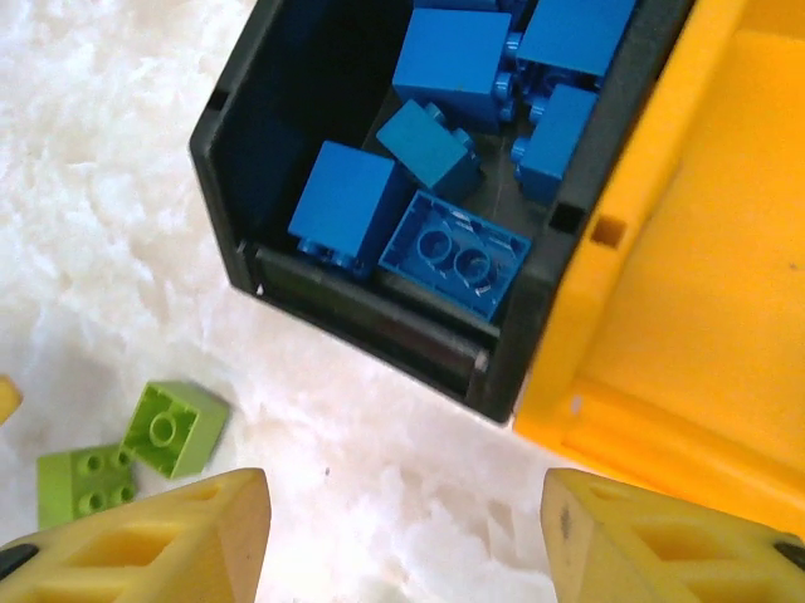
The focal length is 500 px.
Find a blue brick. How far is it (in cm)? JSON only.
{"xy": [443, 248], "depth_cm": 18.7}
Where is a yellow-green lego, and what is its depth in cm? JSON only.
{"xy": [82, 483], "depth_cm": 21.1}
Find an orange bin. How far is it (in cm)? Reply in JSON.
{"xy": [667, 383], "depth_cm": 17.0}
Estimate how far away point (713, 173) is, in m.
0.176
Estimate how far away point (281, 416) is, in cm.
21.7
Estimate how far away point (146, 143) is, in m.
0.265
